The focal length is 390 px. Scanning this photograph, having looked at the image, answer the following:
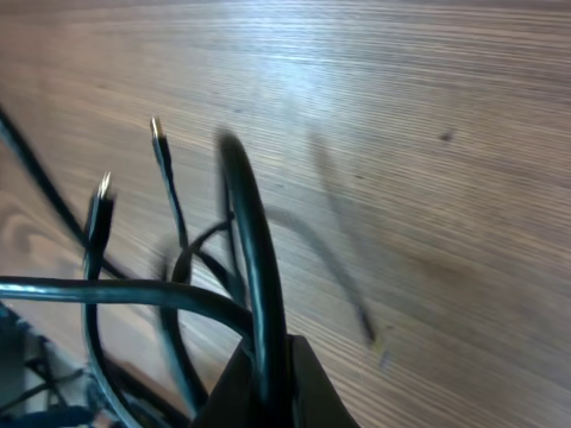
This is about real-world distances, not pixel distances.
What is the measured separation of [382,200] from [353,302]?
97 millimetres

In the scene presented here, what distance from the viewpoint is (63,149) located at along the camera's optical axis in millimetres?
531

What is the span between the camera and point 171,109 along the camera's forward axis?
16.23 inches

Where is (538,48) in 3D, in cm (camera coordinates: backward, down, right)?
(-24.4, -10.5, 16.0)

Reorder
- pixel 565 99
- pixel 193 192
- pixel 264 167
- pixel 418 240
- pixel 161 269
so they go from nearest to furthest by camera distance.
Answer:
pixel 565 99 < pixel 418 240 < pixel 264 167 < pixel 193 192 < pixel 161 269

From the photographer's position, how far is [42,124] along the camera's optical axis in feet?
1.79

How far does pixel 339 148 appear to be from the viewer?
1.064 feet

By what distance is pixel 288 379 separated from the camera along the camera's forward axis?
0.247 feet

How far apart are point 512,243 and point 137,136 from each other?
392 mm

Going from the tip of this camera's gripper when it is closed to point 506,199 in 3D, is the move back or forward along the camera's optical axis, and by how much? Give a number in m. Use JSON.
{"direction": "forward", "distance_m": 0.175}

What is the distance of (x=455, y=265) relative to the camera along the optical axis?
296mm

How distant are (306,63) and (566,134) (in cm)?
19.6

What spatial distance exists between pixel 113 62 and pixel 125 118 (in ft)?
0.21

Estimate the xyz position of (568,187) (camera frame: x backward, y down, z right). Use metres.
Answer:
(-0.250, -0.017, 0.183)

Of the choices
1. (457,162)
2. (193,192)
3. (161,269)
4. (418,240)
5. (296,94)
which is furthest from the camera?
(161,269)

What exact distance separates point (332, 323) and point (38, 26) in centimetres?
53.7

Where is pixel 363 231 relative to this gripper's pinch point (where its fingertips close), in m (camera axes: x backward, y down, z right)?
(-0.233, -0.020, 0.068)

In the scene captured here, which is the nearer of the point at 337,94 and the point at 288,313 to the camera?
the point at 337,94

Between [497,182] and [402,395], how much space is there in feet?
0.65

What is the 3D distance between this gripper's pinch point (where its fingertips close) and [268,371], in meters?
0.02

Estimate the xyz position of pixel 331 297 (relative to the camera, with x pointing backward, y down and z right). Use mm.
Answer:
(-356, 77, 42)

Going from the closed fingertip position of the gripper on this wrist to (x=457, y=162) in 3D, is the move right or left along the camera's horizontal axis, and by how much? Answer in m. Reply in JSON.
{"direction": "right", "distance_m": 0.126}

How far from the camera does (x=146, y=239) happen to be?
47.4cm

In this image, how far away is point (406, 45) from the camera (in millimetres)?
283

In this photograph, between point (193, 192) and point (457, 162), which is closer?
point (457, 162)

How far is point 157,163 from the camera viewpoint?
0.44 metres

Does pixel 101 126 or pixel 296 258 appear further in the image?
pixel 101 126
